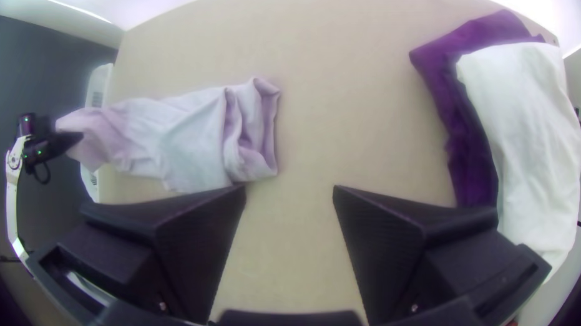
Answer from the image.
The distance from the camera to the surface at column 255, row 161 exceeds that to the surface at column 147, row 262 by 23.2 cm.
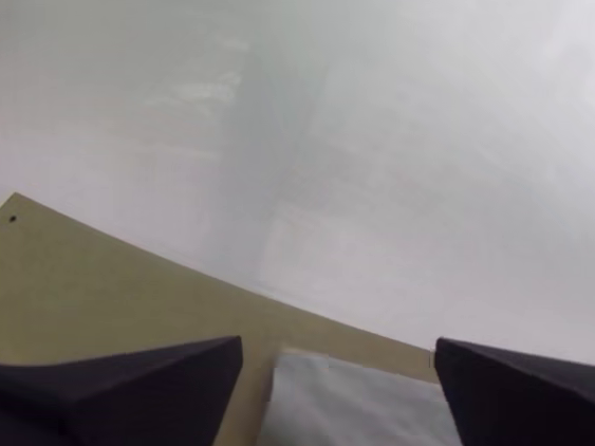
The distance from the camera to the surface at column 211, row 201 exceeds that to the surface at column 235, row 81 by 8.2 cm.
